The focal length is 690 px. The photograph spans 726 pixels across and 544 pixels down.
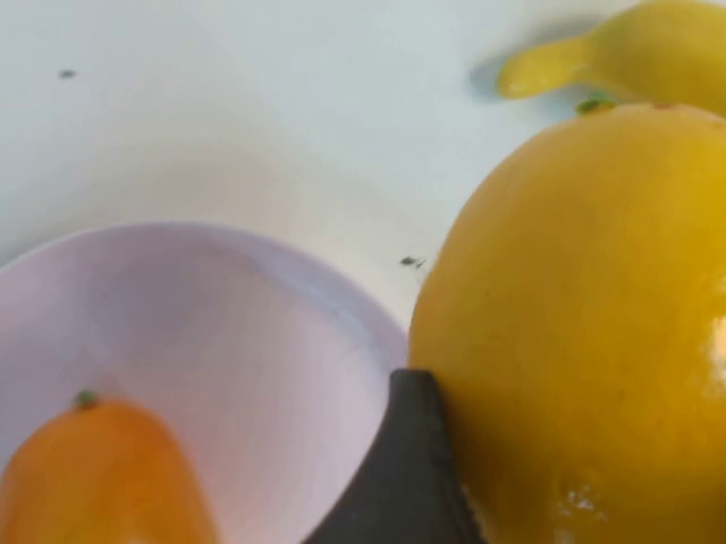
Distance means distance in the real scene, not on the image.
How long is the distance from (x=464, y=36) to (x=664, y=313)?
0.551 ft

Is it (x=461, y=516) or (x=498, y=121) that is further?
(x=498, y=121)

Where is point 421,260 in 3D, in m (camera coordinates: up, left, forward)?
(0.009, -0.021, 0.232)

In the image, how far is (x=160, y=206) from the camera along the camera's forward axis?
0.230m

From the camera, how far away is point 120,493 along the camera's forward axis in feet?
0.603

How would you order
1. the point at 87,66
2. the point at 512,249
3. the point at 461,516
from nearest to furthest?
the point at 461,516 → the point at 512,249 → the point at 87,66

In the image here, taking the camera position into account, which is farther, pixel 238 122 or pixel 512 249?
pixel 238 122

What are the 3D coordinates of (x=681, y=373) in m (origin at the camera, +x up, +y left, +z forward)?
(-0.010, -0.038, 0.082)

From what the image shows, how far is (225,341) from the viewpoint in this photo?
23.0cm

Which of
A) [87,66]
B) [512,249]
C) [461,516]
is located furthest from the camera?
[87,66]

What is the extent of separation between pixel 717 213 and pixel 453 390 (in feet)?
0.137

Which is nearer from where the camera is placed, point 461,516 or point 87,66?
point 461,516

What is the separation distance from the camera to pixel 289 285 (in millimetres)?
229

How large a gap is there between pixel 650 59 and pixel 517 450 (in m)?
0.170

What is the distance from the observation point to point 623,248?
0.287ft

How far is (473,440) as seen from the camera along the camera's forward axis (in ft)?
0.319

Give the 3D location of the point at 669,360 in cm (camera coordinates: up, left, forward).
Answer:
(-0.9, -3.7, 8.3)

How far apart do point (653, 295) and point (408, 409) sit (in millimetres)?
36

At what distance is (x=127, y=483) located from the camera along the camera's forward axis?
0.613ft

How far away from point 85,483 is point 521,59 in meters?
0.179

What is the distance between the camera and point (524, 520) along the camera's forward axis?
92 mm

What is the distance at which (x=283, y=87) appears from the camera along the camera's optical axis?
22.6cm

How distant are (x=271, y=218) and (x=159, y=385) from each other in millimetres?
68
